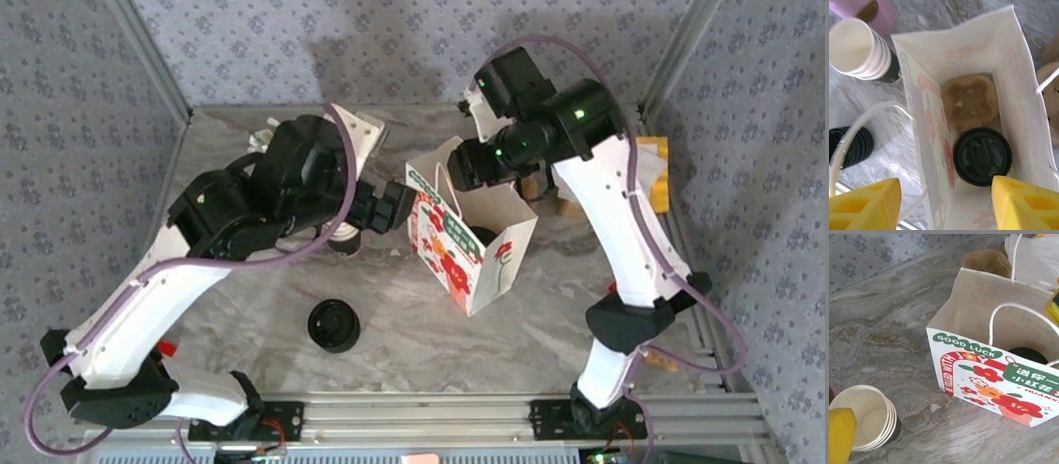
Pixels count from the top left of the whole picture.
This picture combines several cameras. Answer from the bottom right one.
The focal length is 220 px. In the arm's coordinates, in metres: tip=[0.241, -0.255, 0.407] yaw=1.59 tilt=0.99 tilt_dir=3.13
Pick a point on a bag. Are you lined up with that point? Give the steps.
Bag: pixel (1014, 375)
Going straight down, the gripper lands at: (954, 457)
Error right in the picture ≈ 0.072 m
Error up in the picture ≈ 0.085 m
Picture right, in the arm's axes = (cos(yaw), sin(yaw)) = (cos(1.59), sin(1.59)) = (-0.019, 1.000)
Picture up, in the arm's axes = (-sin(yaw), cos(yaw)) = (-1.000, -0.019)
Move = error right × picture right + error up × picture up = 0.072 × (-0.019, 1.000) + 0.085 × (-1.000, -0.019) = (-0.086, 0.070) m
Target = tip + move = (0.241, -0.255) + (-0.086, 0.070) = (0.155, -0.185) m
Length of the move = √((-0.086)² + 0.070²) = 0.111 m
Lined up (within 0.02 m)? 0.111 ≥ 0.02, so no
